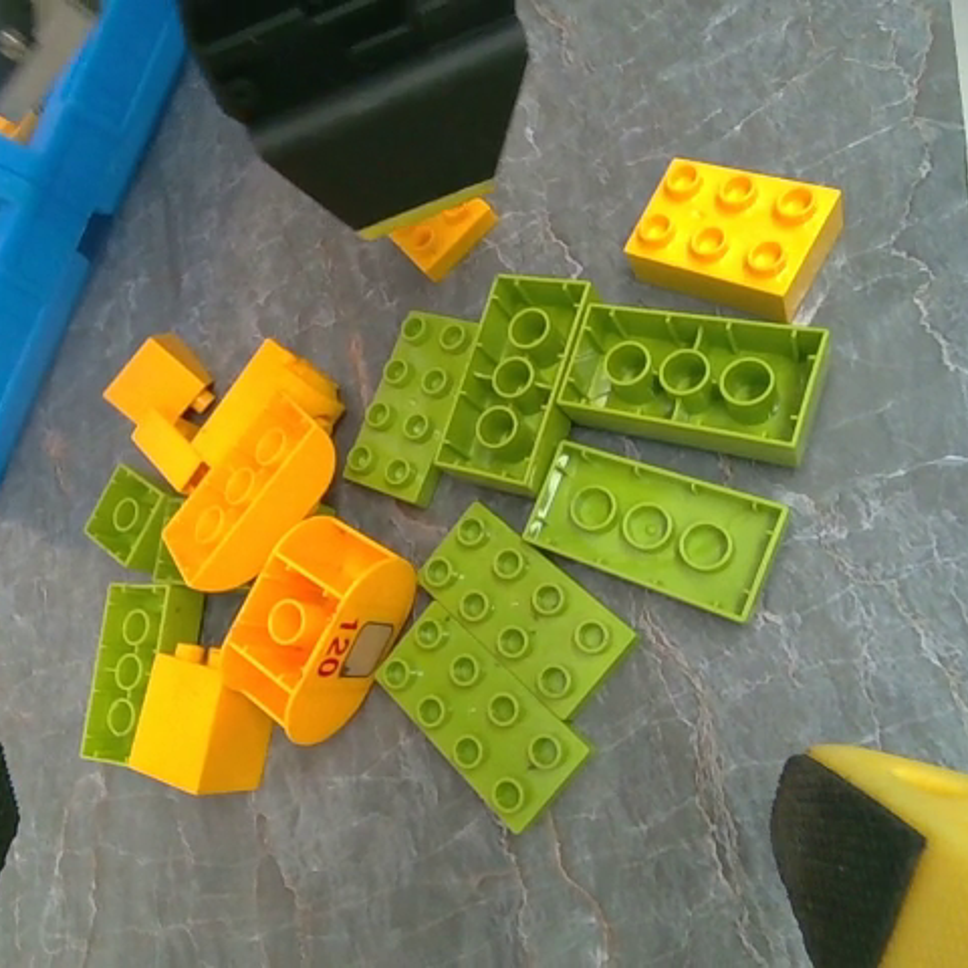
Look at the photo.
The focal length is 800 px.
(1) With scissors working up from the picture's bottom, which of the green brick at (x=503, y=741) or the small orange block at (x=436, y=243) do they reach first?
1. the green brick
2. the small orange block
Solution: 1
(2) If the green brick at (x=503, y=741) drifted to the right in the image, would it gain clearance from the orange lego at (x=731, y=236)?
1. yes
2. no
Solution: 2
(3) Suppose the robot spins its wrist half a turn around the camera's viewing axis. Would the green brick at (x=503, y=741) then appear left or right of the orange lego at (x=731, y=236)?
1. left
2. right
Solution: 2
